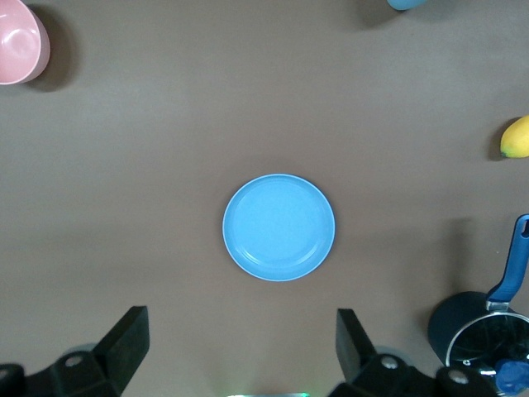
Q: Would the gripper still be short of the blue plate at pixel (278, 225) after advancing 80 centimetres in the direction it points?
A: No
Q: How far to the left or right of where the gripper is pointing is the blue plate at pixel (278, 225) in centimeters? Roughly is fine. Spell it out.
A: Right by four centimetres
